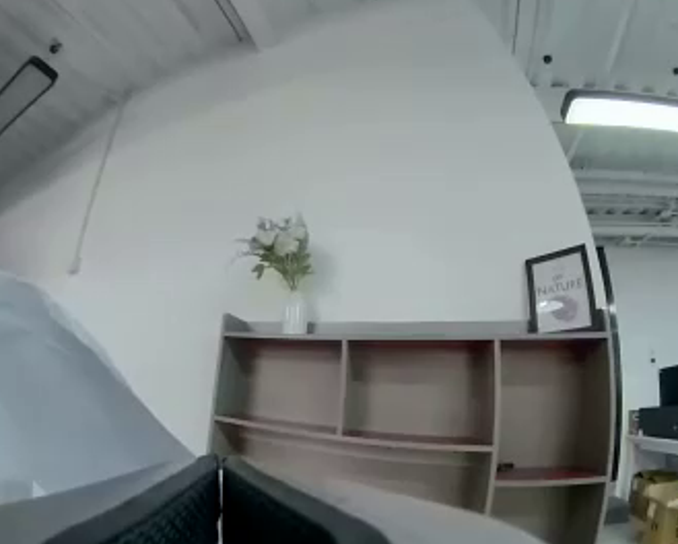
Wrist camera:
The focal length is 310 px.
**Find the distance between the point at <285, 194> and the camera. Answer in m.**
I'd estimate 1.12 m.

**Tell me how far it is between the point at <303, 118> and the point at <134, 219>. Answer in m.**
Around 0.91 m.

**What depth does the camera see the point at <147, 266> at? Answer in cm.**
It's 113 cm away.

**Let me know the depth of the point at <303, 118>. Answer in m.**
Depth: 1.26 m.

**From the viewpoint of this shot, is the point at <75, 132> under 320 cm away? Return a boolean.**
true

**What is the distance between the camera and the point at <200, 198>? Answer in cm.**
It's about 121 cm away.

